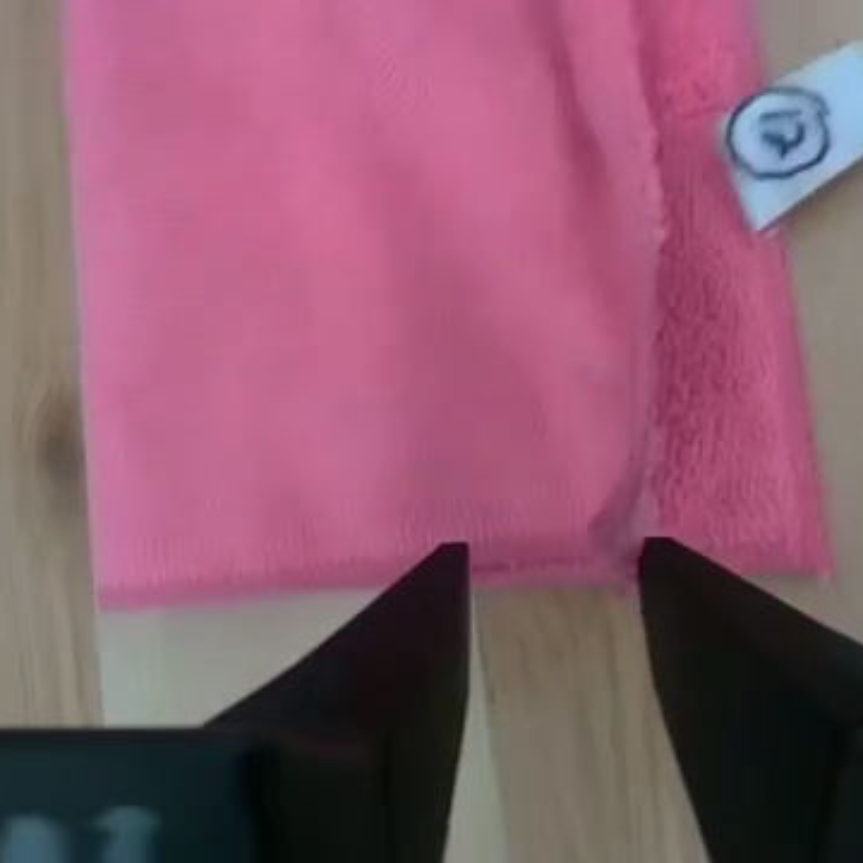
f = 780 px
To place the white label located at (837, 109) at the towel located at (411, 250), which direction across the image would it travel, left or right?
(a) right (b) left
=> (b) left
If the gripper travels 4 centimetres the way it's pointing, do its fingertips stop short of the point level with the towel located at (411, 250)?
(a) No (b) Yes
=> (b) Yes
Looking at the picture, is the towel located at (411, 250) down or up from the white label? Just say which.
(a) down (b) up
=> (a) down
